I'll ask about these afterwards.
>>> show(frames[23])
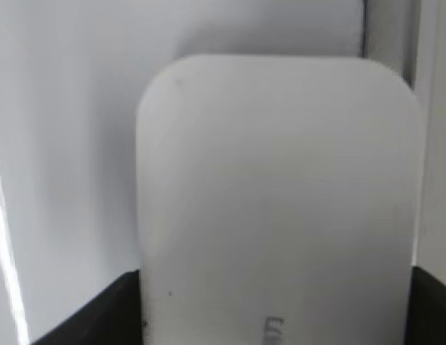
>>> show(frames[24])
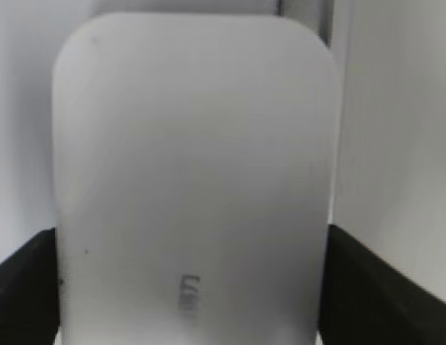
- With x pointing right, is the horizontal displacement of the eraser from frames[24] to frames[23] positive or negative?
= positive
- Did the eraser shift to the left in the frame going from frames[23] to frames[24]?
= yes
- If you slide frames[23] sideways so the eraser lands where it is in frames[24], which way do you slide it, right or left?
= left
